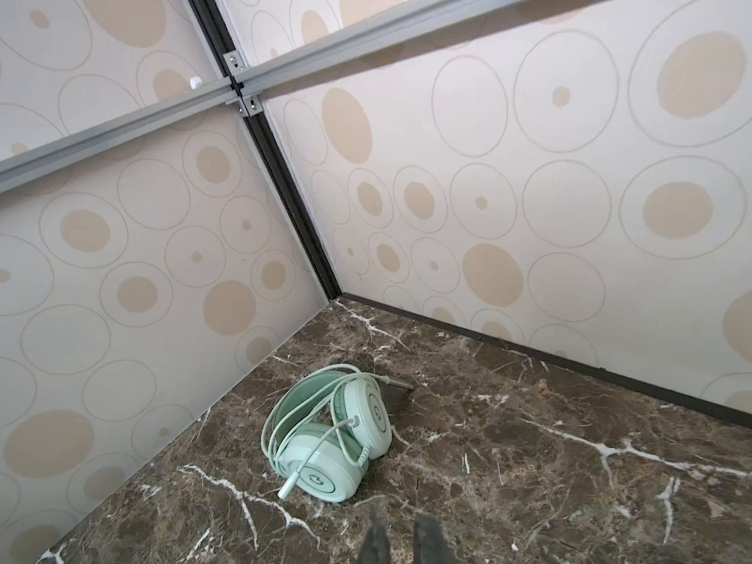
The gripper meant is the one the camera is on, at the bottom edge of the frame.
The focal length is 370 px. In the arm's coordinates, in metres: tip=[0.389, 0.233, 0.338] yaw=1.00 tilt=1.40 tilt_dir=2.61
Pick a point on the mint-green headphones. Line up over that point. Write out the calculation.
Mint-green headphones: pixel (328, 437)
Where the gripper would land: below the image
Offset right in the image: about -0.148 m
Offset up in the image: about 0.232 m
Image right, in the arm's axes = (cos(yaw), sin(yaw)) = (cos(1.00), sin(1.00)) = (0.540, 0.841)
Image up, in the arm's axes = (-sin(yaw), cos(yaw)) = (-0.841, 0.540)
Move = offset right * image right + offset up * image up = -0.148 * (0.540, 0.841) + 0.232 * (-0.841, 0.540) = (-0.275, 0.001) m
Goal = tip + move = (0.389, 0.233) + (-0.275, 0.001) = (0.114, 0.234) m
Length of the move = sqrt((-0.275)^2 + 0.001^2) = 0.275 m
Lined up before the move (within 0.02 m)? 0.275 >= 0.02, so no
